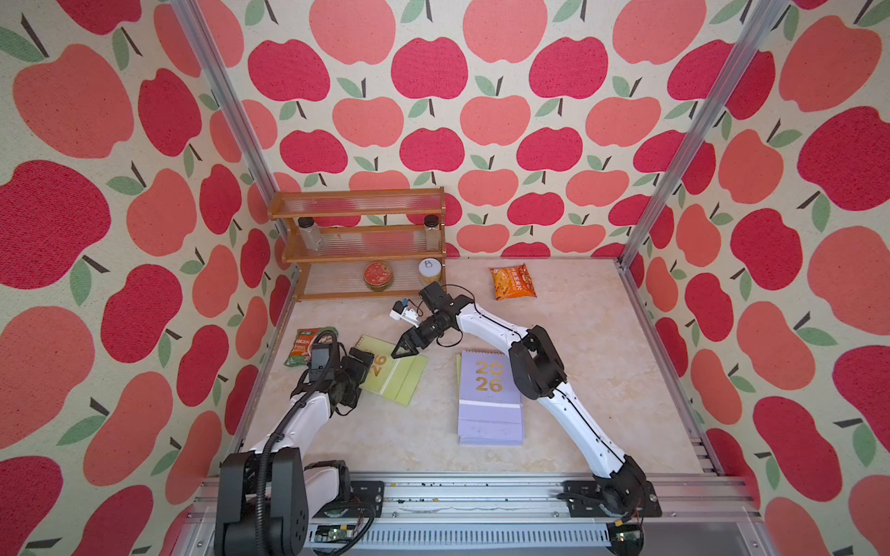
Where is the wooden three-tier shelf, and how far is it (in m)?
(375, 240), 1.194 m
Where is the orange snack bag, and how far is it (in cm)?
(506, 280), 111.6 cm
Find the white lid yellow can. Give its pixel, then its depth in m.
(429, 268), 1.117 m
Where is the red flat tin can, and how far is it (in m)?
(378, 276), 1.120 m
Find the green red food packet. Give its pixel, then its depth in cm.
(304, 337), 100.2 cm
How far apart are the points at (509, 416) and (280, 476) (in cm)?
53.8
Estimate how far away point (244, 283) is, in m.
0.924
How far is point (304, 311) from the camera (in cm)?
108.9
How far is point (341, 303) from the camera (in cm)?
110.7
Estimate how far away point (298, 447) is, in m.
0.483
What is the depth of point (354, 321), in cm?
107.3
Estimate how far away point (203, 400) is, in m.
0.772
